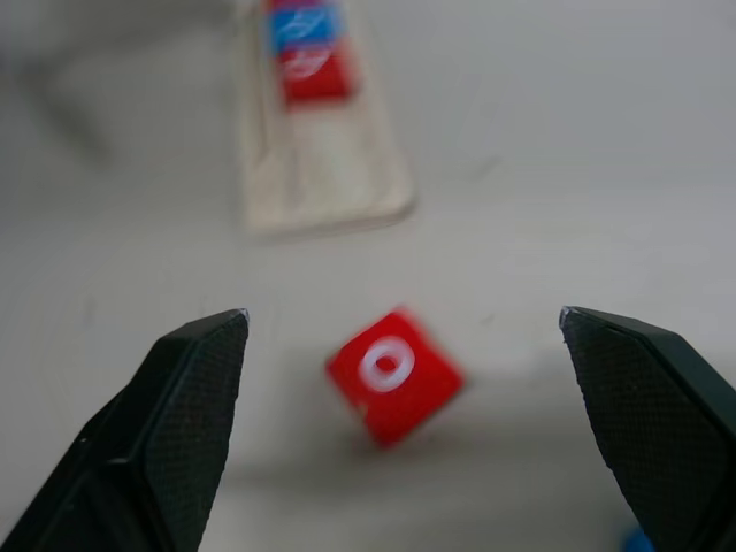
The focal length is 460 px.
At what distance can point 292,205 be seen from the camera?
172mm

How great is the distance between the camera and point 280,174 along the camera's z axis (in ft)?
0.587

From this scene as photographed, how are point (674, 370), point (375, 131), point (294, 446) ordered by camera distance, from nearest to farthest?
point (674, 370) < point (294, 446) < point (375, 131)

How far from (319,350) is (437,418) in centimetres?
4.1

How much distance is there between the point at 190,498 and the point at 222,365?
24 millimetres

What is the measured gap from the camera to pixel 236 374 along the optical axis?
93 millimetres

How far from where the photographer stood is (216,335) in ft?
0.272

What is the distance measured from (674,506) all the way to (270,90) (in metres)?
0.200

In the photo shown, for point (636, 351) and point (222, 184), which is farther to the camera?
point (222, 184)

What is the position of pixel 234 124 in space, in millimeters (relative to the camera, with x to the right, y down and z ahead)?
(-56, -65, 195)

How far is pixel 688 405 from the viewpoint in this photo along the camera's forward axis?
2.51 inches

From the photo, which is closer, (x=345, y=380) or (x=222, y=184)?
(x=345, y=380)

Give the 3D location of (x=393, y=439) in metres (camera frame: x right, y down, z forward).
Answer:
(0.008, 0.046, 0.127)

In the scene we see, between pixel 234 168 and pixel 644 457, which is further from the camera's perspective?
pixel 234 168

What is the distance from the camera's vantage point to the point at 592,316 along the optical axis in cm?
9.0

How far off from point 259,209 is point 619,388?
13.1 cm

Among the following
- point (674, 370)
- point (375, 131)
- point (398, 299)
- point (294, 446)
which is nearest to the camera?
point (674, 370)

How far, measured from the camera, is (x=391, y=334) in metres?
0.141

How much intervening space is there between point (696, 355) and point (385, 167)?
0.133 m

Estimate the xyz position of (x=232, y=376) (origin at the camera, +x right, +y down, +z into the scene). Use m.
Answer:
(-0.026, 0.020, 0.092)

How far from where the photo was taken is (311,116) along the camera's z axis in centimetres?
19.6

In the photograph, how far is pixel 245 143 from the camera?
0.186 m

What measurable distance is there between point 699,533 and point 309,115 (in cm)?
18.4
